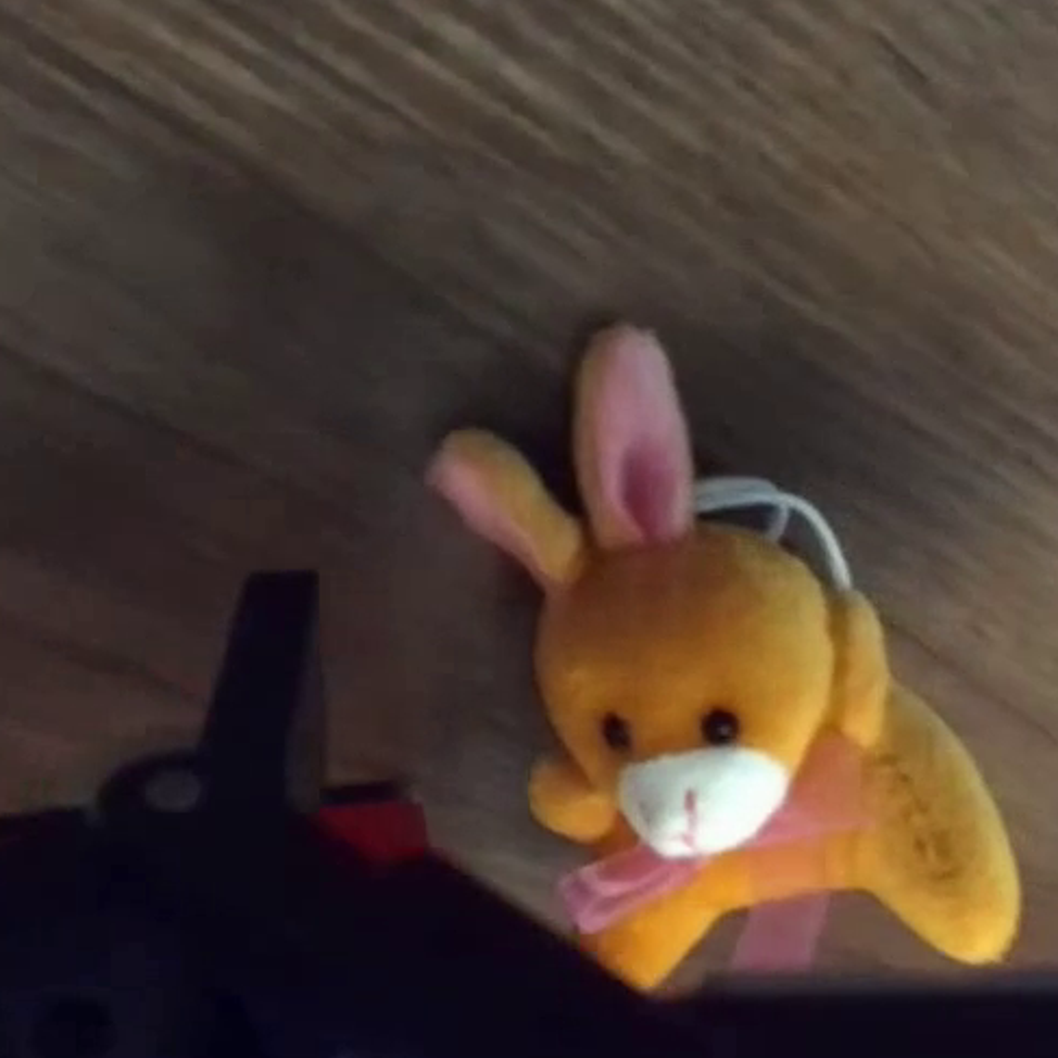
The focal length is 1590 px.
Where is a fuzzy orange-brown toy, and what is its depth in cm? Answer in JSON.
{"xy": [711, 661], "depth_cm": 17.8}
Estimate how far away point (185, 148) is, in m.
0.163
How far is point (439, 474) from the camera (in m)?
0.187
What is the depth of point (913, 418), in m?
0.197
